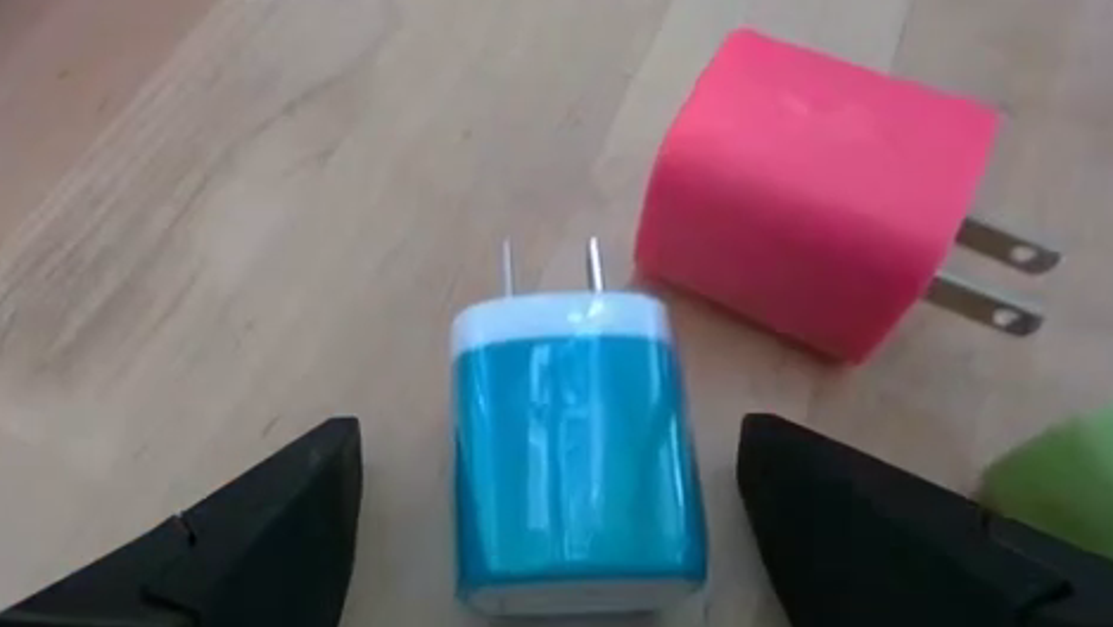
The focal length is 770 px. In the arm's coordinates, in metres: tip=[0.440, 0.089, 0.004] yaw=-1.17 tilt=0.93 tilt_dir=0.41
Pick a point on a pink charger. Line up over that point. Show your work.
Pink charger: at (812, 191)
Spot straight below the gripper: (549, 441)
Error right in the picture: about 0.034 m
Error up in the picture: about 0.024 m
Picture right, in the arm's axes = (cos(yaw), sin(yaw)) = (cos(-1.17), sin(-1.17)) = (0.390, -0.921)
Picture up, in the arm's axes = (-sin(yaw), cos(yaw)) = (0.921, 0.390)
Move = error right * picture right + error up * picture up = 0.034 * (0.390, -0.921) + 0.024 * (0.921, 0.390) = (0.035, -0.022) m
New position = tip + move = (0.440, 0.089) + (0.035, -0.022) = (0.475, 0.067) m
Distance to move = sqrt(0.035^2 + (-0.022)^2) = 0.041 m
Already lined up (within 0.02 m)? 0.041 >= 0.02, so no
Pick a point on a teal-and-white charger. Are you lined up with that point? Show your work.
Teal-and-white charger: at (577, 457)
Spot straight below the gripper: (549, 441)
Error right in the picture: about 0.002 m
Error up in the picture: about -0.012 m
Picture right, in the arm's axes = (cos(yaw), sin(yaw)) = (cos(-1.17), sin(-1.17)) = (0.390, -0.921)
Picture up, in the arm's axes = (-sin(yaw), cos(yaw)) = (0.921, 0.390)
Move = error right * picture right + error up * picture up = 0.002 * (0.390, -0.921) + (-0.012) * (0.921, 0.390) = (-0.010, -0.007) m
New position = tip + move = (0.440, 0.089) + (-0.010, -0.007) = (0.430, 0.082) m
Distance to move = sqrt((-0.010)^2 + (-0.007)^2) = 0.012 m
Lined up (within 0.02 m)? 0.012 < 0.02, so yes
